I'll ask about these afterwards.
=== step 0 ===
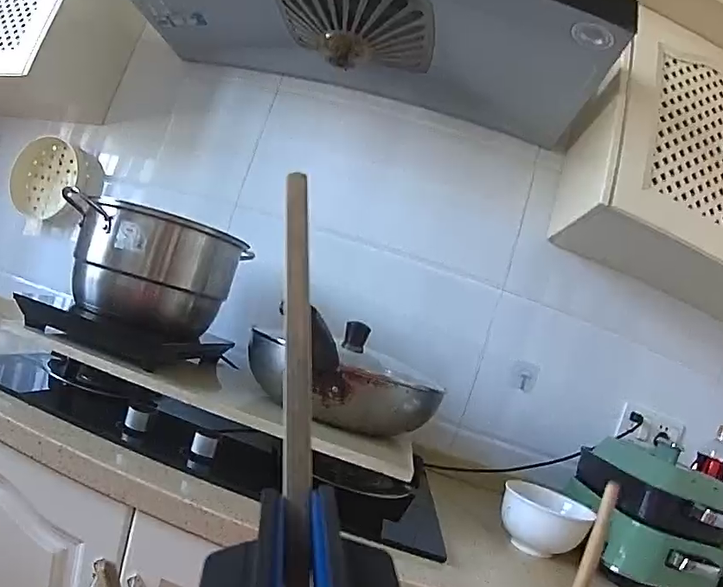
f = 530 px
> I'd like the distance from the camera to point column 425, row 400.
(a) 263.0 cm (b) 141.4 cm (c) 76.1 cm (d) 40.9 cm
c
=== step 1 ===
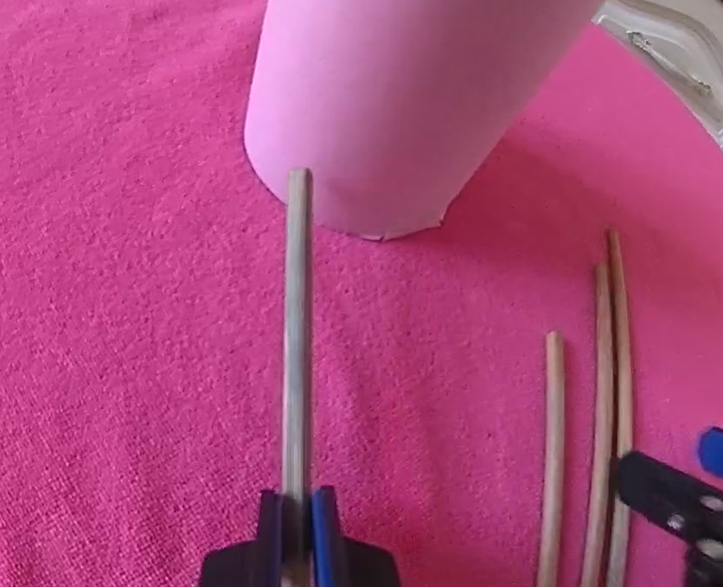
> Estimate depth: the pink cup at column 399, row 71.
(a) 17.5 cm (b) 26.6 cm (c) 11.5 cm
c
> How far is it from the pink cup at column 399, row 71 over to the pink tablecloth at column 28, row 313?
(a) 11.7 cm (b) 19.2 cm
a
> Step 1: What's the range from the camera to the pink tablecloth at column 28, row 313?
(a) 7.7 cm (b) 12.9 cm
b
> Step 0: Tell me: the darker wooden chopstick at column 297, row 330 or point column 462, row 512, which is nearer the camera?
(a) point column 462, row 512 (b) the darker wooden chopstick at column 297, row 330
b
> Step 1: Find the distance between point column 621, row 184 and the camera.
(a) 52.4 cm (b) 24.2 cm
b
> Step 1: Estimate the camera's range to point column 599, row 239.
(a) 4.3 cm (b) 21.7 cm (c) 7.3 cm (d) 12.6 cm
b
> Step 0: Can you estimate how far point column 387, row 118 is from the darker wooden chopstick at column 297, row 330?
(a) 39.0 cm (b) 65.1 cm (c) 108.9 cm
c
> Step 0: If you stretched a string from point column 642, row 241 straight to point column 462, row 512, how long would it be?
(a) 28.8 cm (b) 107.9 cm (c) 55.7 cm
c
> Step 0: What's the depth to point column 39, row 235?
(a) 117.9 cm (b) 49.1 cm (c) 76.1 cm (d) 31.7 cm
a
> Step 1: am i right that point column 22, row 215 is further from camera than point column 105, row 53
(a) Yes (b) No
b
